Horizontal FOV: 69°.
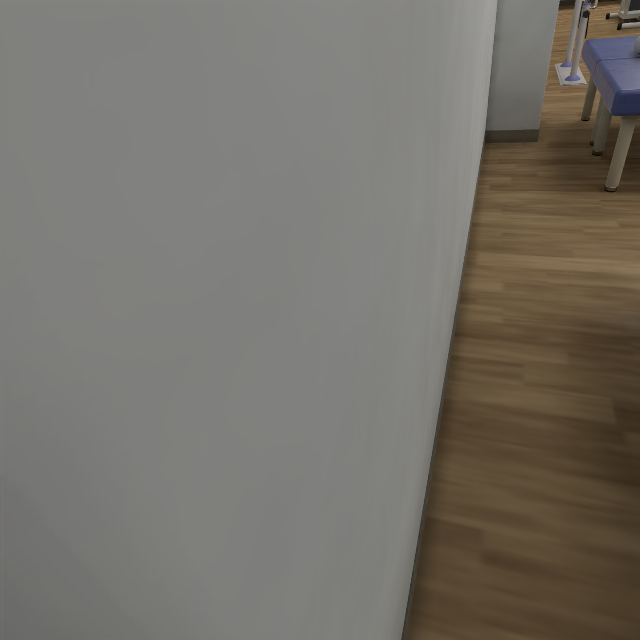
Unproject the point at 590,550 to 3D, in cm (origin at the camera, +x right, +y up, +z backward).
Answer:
(54.0, -46.0, -92.8)

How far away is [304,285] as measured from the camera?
0.177m

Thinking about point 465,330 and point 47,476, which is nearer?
point 47,476

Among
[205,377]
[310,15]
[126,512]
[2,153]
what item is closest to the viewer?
[2,153]

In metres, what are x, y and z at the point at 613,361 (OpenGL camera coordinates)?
(0.835, -0.118, -1.322)

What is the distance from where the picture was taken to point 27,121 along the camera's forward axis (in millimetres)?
66

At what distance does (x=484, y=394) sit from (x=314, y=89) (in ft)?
4.060

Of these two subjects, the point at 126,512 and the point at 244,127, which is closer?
the point at 126,512

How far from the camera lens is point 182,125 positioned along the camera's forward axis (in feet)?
0.322

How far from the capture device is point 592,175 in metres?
2.325

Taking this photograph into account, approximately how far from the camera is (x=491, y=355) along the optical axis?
139.8 centimetres

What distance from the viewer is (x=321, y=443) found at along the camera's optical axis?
0.721 feet

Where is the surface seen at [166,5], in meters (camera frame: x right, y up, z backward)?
(-0.030, 0.061, -0.090)

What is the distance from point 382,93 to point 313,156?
119mm

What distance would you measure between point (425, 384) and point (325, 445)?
51.9cm

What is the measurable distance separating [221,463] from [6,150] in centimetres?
9.3

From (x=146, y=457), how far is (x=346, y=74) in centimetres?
17.4

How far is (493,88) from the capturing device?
2.691 m

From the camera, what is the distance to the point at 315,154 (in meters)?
0.173

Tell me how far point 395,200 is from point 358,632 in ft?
1.111

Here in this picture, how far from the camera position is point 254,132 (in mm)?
128

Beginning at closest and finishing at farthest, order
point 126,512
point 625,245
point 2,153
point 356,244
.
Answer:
point 2,153 < point 126,512 < point 356,244 < point 625,245

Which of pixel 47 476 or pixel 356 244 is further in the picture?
pixel 356 244
